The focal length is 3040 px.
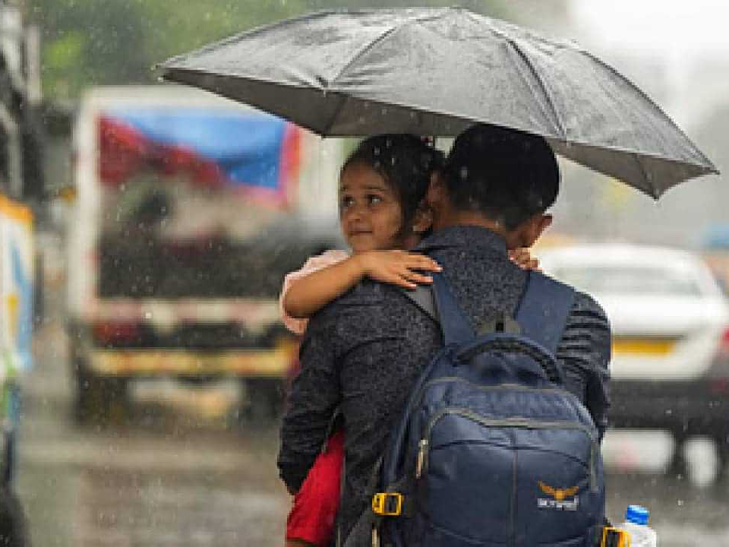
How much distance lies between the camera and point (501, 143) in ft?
20.2

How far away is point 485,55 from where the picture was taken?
6.61 m

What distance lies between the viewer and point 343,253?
291 inches

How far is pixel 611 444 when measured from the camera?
2637cm

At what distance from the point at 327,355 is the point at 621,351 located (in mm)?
16645

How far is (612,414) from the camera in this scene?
72.2ft

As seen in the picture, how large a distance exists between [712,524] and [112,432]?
10.2 m

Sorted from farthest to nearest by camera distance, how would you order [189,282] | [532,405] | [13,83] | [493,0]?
[493,0] > [189,282] > [13,83] > [532,405]

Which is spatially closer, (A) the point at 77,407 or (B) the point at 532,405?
(B) the point at 532,405

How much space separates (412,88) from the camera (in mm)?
6332

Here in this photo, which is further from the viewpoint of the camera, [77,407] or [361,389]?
[77,407]

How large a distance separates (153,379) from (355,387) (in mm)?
25486

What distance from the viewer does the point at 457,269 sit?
6058mm

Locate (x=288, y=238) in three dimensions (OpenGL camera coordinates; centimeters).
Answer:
(-79, 37, -3164)

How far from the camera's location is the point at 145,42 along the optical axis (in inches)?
2398

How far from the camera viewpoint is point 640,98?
7311 millimetres

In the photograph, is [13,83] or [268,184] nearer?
[13,83]

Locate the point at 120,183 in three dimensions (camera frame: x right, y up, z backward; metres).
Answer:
(-2.57, 0.95, -32.10)

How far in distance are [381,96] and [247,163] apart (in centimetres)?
2571

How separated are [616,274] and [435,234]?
58.1ft

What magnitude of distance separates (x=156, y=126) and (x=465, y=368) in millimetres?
26286

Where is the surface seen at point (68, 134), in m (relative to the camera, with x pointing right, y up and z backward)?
(-3.10, 1.46, -31.87)

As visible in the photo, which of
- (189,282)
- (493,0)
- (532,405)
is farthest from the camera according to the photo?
(493,0)
